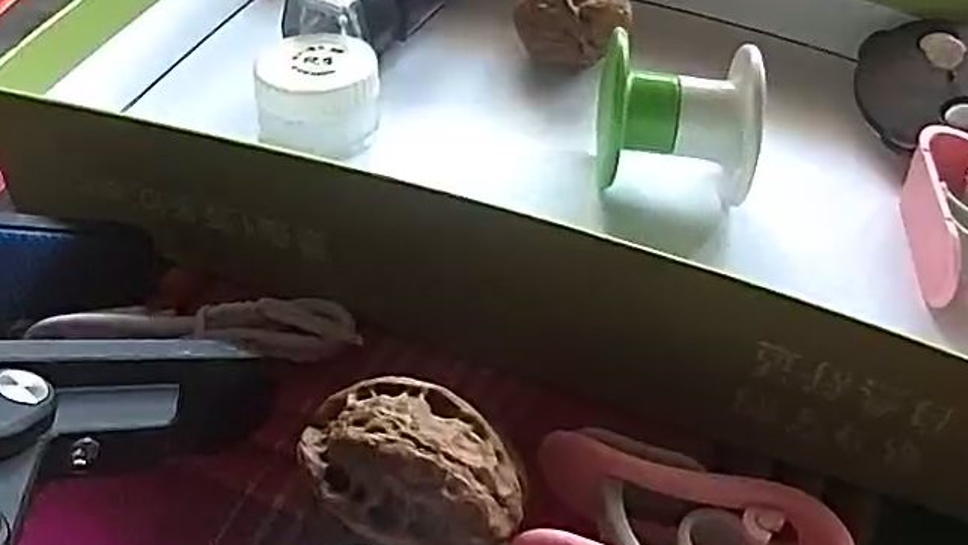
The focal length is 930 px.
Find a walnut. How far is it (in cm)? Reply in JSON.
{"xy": [408, 467], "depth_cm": 11.7}
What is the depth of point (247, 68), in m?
0.22
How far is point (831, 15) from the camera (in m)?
0.21
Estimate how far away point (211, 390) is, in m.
0.14
